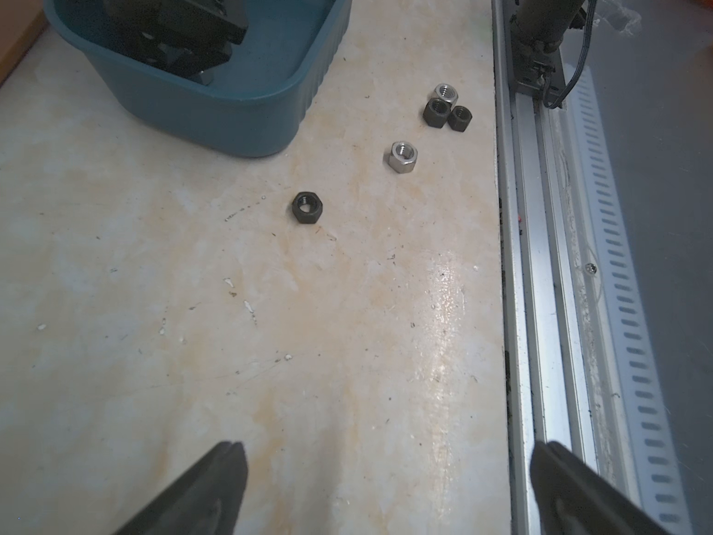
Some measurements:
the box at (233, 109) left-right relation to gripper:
Left.
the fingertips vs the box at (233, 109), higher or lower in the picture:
Lower.
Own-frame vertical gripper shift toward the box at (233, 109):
Up.
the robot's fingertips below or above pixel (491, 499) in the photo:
Above.
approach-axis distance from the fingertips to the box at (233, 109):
6.7 inches.
